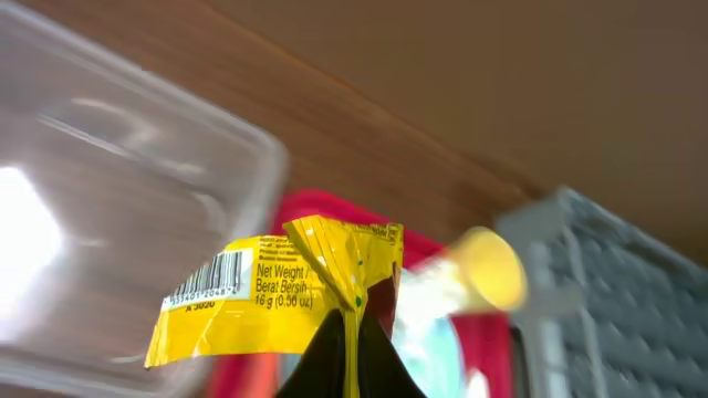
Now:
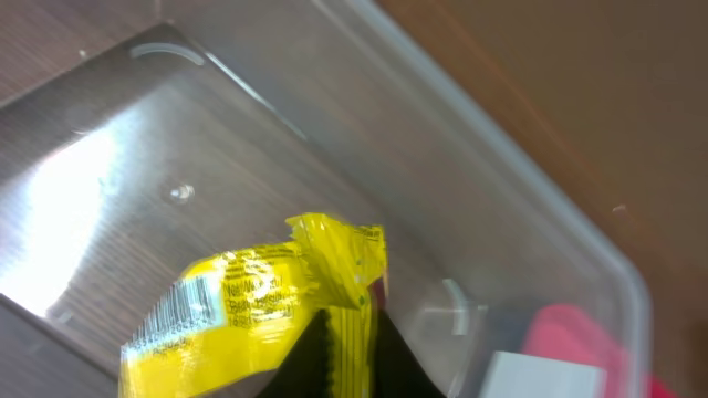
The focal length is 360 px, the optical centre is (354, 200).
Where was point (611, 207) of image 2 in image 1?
[372, 116]
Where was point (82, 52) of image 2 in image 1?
out of view
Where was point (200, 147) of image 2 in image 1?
out of view
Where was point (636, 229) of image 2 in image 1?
[399, 128]
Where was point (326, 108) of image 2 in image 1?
[28, 85]
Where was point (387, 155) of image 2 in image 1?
[93, 109]
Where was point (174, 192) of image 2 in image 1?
out of view
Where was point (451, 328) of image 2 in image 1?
[208, 229]
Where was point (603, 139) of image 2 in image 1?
[343, 64]
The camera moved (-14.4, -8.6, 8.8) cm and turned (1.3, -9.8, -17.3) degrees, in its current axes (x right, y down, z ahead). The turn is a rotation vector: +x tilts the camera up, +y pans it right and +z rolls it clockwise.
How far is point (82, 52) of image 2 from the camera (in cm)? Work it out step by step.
Match in image 1: out of view, so can't triangulate
Depth ≈ 19.4 cm
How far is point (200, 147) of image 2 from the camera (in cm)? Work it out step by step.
Match in image 1: out of view, so can't triangulate
Depth ≈ 20.7 cm
